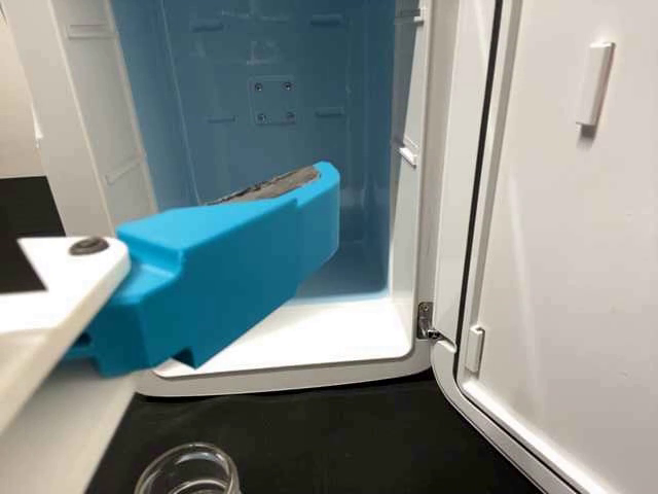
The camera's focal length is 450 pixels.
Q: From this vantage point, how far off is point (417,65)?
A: about 28.7 cm
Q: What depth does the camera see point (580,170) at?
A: about 21.3 cm
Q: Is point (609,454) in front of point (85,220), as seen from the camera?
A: yes
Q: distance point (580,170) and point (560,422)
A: about 14.2 cm
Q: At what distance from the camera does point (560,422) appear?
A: about 25.5 cm
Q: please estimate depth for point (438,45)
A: about 26.5 cm
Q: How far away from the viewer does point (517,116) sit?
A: about 23.6 cm
